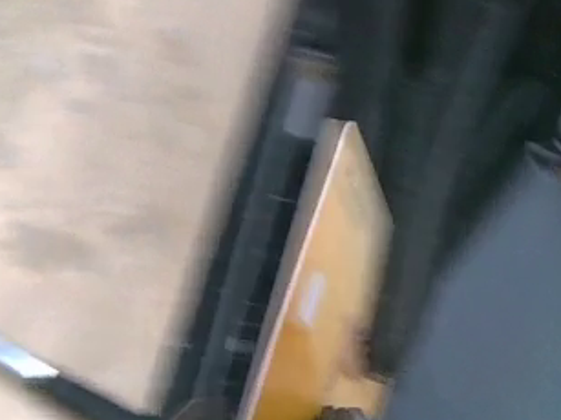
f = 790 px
Operator: How far from the camera would you say the gold credit card located at (x=320, y=274) is? Measure in m. Round it.
Robot: 0.13 m
Operator: How far is the spot at pixel (x=355, y=382) from the gold credit card located at (x=320, y=274)? Measure in m. Round it.
Robot: 0.03 m
Operator: Less than 0.2 m from the camera: is that where the spot at pixel (x=421, y=221) is? (Y/N)
Robot: Y
Operator: I wonder if the spot at pixel (x=444, y=0) is further away from the camera than the spot at pixel (x=267, y=395). (Y/N)
Robot: Y
Operator: When you look at this photo, can you tell me which of the two, the spot at pixel (x=360, y=55) or the spot at pixel (x=147, y=338), is positioned farther away from the camera that took it?
Robot: the spot at pixel (x=147, y=338)
Operator: What's the length of the vector from the spot at pixel (x=176, y=260) to the spot at pixel (x=267, y=395)? Measure in m. Round it.
Robot: 0.32 m
Operator: Depth order question: does the spot at pixel (x=176, y=260) come after the spot at pixel (x=355, y=382) going away from the camera? (Y/N)
Robot: Y
